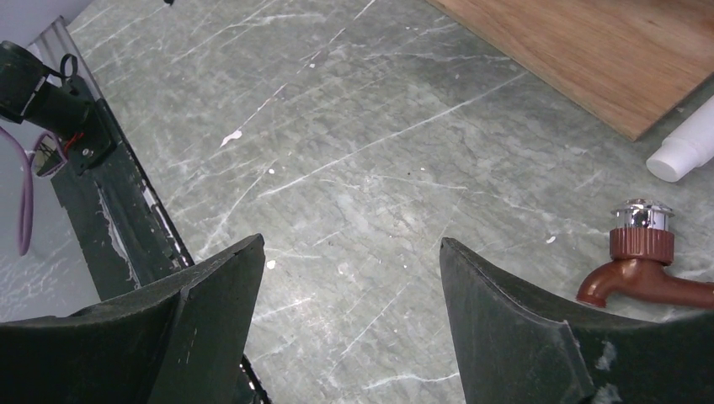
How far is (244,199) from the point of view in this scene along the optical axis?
0.41 m

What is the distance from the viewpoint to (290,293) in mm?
360

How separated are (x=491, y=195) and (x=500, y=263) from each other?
0.199ft

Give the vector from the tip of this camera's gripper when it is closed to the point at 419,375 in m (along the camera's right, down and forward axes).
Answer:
(0.052, 0.126, 0.151)

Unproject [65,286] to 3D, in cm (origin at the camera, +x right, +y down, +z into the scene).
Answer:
(-37.8, 10.9, 45.8)

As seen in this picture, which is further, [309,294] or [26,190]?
[26,190]

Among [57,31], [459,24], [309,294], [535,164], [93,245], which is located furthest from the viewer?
[57,31]

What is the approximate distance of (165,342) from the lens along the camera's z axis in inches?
3.05

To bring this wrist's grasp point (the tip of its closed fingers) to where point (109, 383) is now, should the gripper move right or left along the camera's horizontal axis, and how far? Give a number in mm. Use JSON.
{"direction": "left", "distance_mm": 38}

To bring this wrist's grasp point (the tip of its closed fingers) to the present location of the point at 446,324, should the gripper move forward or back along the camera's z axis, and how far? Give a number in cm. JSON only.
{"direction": "forward", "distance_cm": 15.7}

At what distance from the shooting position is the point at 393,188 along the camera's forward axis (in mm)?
362

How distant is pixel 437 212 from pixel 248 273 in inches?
9.28

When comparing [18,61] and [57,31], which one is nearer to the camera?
[18,61]

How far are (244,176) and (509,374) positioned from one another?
0.39m

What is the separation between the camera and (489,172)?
1.102 feet

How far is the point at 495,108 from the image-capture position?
0.35 meters

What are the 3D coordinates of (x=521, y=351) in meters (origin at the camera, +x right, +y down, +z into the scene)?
(0.031, 0.030, 0.071)

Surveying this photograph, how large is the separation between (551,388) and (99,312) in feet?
0.28

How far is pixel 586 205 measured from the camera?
301mm

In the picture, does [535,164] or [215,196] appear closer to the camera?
[535,164]

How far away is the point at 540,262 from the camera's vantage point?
299mm

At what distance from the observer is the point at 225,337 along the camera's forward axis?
0.358 ft

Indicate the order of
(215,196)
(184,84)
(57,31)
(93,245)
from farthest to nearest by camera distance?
(57,31), (184,84), (93,245), (215,196)

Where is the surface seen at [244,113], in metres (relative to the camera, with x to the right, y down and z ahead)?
(-0.150, -0.110, 0.459)

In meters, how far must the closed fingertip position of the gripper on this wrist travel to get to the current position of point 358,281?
0.20

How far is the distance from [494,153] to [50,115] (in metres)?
0.59

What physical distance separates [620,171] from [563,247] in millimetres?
80
